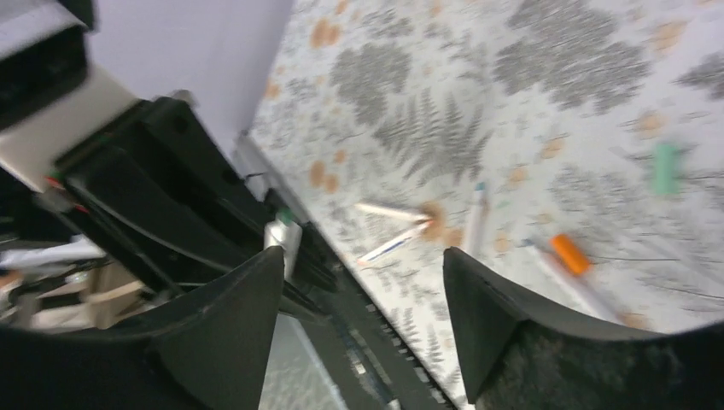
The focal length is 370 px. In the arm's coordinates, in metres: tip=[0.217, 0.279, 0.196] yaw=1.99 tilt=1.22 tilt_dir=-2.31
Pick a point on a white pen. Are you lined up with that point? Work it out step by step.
White pen: pixel (400, 239)
Spot straight below the gripper: (553, 259)
Offset right in the image: about -0.151 m
Offset up in the image: about 0.022 m
Image right, in the arm's axes = (cos(yaw), sin(yaw)) = (cos(1.99), sin(1.99)) = (-0.407, 0.913)
Image up, in the arm's axes = (-sin(yaw), cos(yaw)) = (-0.913, -0.407)
Move = offset right * image right + offset up * image up = -0.151 * (-0.407, 0.913) + 0.022 * (-0.913, -0.407) = (0.041, -0.147) m
Target = tip + move = (0.217, 0.279) + (0.041, -0.147) = (0.258, 0.132) m
Length of the move = sqrt(0.041^2 + (-0.147)^2) = 0.153 m
Lined up (within 0.02 m)? 0.153 >= 0.02, so no
